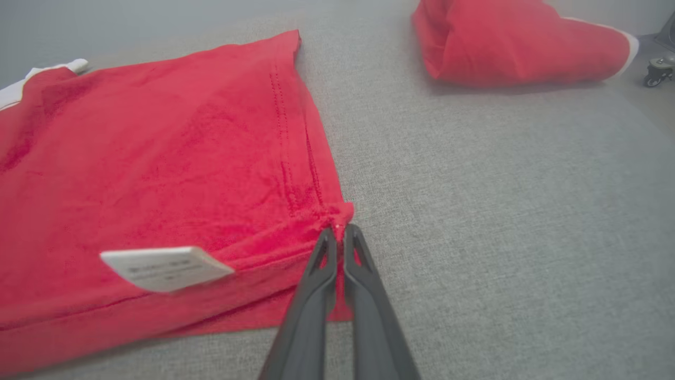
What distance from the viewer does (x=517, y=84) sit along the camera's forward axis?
0.177m

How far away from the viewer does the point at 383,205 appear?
0.142 metres

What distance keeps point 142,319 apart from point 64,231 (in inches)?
3.25

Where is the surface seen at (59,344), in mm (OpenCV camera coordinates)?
(-131, 63, 116)

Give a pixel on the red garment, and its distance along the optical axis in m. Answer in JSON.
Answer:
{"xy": [516, 45], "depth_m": 0.168}

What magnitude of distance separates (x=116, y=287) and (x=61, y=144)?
0.141 m

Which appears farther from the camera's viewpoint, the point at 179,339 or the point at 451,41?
the point at 451,41

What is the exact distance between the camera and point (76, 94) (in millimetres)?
213

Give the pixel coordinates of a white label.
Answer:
(165, 266)

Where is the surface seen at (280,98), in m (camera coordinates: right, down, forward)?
(-0.039, -0.077, 0.177)

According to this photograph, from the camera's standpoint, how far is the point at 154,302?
120mm

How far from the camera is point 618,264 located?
0.395ft

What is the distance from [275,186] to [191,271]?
0.206 feet

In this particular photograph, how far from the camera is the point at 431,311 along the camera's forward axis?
116 millimetres

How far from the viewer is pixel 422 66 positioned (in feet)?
0.671

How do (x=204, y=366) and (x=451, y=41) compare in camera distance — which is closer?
(x=204, y=366)

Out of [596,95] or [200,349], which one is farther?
[596,95]

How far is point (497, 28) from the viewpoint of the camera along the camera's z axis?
0.164m

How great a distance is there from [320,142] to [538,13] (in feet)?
0.616
